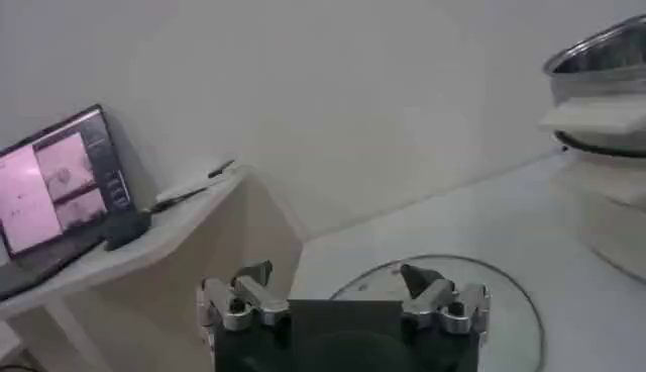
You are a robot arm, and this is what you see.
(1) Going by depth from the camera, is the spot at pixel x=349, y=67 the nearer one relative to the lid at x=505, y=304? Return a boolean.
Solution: False
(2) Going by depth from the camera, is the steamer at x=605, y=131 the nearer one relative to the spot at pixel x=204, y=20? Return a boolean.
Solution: True
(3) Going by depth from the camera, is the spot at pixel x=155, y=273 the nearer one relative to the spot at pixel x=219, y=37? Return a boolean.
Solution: False
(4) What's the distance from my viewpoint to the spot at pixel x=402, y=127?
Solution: The depth is 65.1 cm.
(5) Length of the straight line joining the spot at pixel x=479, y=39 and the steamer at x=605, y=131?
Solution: About 41.3 cm apart.
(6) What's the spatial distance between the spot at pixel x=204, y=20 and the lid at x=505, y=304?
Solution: Around 66.0 cm, point to point.
